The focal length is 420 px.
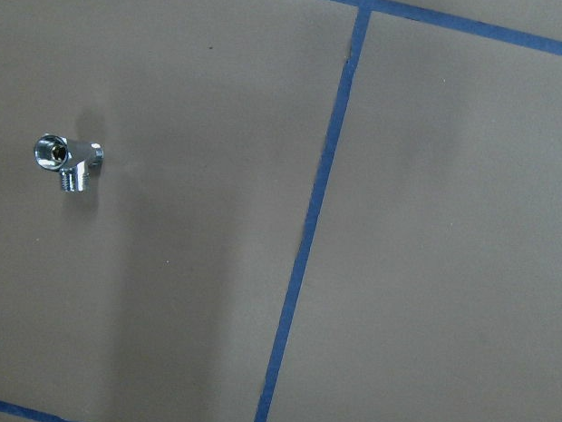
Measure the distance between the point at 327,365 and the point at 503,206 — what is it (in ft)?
0.625

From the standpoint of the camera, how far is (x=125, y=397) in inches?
14.13

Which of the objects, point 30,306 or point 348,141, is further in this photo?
point 30,306

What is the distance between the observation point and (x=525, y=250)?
0.333m

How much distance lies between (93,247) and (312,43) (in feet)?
0.791

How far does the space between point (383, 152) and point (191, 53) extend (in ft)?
0.557

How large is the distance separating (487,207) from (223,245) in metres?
0.212

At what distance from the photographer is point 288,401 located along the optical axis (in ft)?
1.161

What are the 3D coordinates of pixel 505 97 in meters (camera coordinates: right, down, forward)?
(0.172, -0.087, 0.321)

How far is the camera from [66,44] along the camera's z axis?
330 millimetres

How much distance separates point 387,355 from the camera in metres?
0.346

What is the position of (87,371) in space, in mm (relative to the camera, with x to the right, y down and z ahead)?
(-165, 137, 358)

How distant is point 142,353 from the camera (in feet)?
1.163

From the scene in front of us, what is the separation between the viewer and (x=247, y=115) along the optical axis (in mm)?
331

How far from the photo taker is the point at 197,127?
33.3cm

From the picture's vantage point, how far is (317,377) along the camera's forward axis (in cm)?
35.1

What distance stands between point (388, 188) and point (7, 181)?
31.0 cm

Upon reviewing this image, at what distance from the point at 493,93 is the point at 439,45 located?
0.056m

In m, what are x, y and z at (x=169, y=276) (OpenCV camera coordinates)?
(-0.092, 0.054, 0.347)

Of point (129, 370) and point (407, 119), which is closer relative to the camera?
point (407, 119)

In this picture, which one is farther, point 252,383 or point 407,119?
point 252,383
